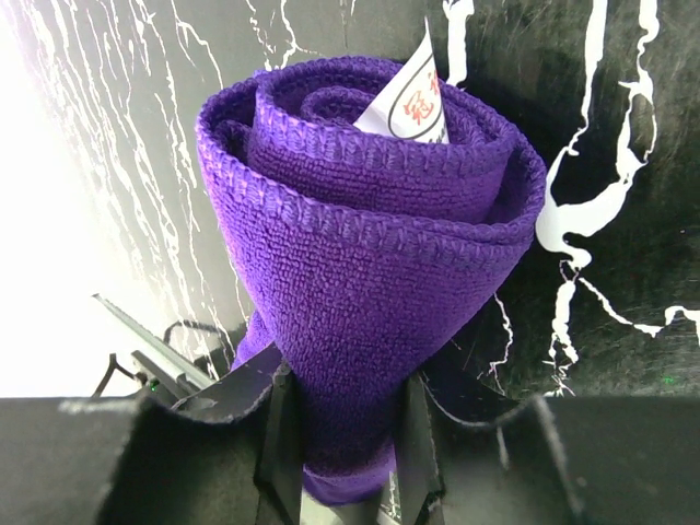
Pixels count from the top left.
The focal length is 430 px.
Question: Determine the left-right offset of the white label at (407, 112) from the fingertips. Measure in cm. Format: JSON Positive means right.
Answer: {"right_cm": 1.4}

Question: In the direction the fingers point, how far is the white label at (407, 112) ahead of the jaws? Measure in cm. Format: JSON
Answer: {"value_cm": 0.7}

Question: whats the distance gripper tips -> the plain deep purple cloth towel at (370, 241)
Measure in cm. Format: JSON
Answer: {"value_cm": 8.5}

